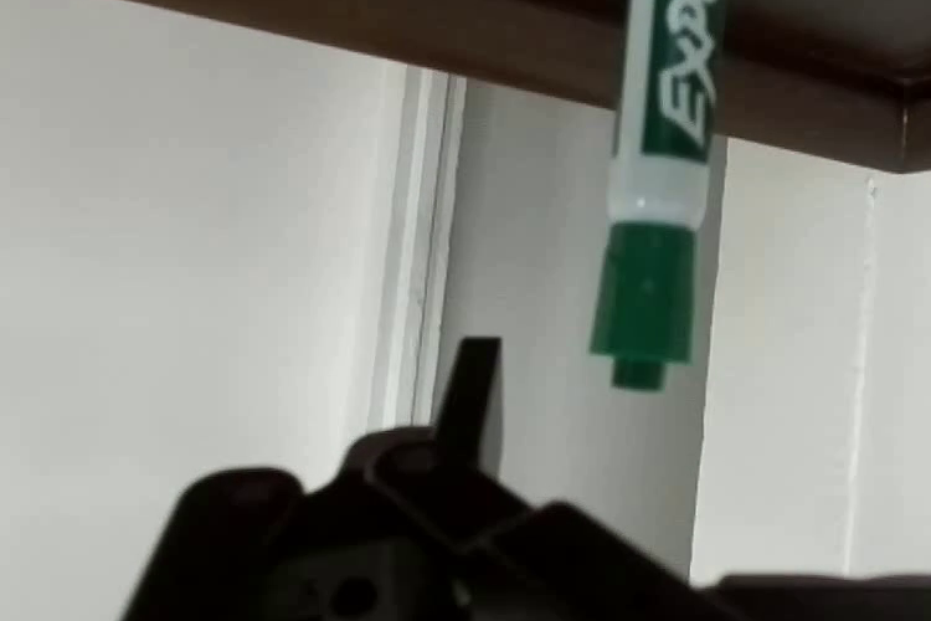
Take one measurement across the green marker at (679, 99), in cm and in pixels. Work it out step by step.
True span ~ 1.6 cm
Edge pixels: (622, 94), (715, 103)
Span in pixels = sqrt((715 - 622)**2 + (103 - 94)**2) = 93 px
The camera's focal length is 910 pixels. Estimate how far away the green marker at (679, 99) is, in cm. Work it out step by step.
Distance from the camera = focal length * true span / span in pixels = 910 * 1.6 / 93 = 15.7 cm
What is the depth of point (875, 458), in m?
0.454
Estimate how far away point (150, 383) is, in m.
1.153
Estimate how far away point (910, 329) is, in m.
0.443
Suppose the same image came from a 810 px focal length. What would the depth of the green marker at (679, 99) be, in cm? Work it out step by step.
Distance from the camera = focal length * true span / span in pixels = 810 * 1.6 / 93 = 13.9 cm
